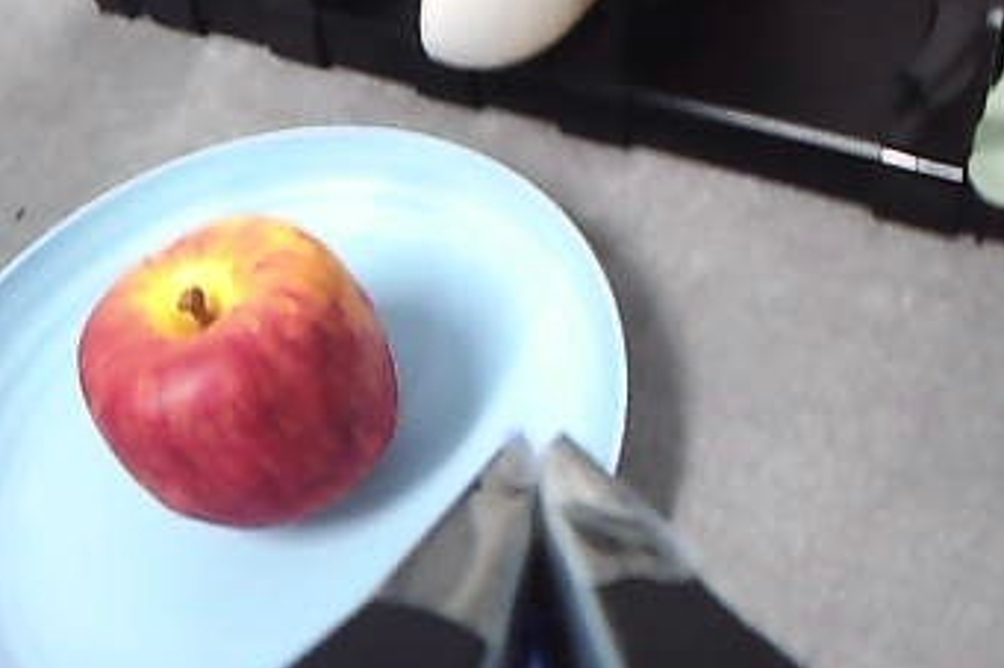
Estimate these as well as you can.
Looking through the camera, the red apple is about 0.295 m away.
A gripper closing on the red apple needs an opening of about 0.067 m.
